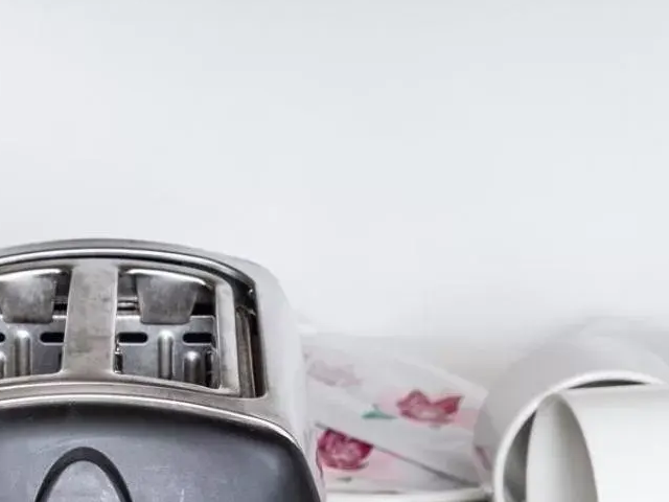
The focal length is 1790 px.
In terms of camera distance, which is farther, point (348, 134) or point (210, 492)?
point (348, 134)

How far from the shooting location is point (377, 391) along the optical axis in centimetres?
120

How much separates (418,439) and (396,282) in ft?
0.70

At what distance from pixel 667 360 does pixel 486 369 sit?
179mm

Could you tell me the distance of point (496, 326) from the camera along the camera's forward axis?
1.32 meters

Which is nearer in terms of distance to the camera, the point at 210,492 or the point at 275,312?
the point at 210,492

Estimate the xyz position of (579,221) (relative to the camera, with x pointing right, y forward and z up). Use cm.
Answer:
(18, 130, 2)

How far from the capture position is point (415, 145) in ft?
4.25

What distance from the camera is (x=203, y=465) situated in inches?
25.5

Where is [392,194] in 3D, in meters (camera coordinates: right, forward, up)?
(0.04, 1.30, 0.04)

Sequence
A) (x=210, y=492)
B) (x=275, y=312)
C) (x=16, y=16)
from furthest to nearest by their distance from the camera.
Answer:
(x=16, y=16)
(x=275, y=312)
(x=210, y=492)

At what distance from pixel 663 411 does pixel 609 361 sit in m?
0.10

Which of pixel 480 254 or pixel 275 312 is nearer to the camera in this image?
pixel 275 312

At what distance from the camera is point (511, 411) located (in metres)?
0.99

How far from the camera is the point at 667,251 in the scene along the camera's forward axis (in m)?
1.30

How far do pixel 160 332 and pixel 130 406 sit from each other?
0.13 meters

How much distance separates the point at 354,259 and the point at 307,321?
59mm

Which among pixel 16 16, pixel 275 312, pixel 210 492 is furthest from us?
pixel 16 16

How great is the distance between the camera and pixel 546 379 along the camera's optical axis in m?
0.99

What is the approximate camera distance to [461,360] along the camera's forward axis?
4.34ft

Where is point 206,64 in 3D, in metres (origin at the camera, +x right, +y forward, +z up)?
(-0.09, 1.28, 0.13)

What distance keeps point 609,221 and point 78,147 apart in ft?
1.26

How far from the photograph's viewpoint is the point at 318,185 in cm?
130
